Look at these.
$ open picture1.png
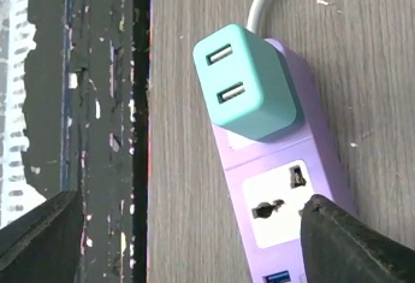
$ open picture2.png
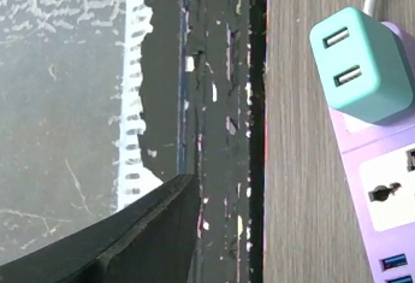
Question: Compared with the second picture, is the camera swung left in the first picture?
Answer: No.

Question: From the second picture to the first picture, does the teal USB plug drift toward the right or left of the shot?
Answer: Left.

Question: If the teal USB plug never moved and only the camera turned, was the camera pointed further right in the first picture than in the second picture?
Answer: Yes.

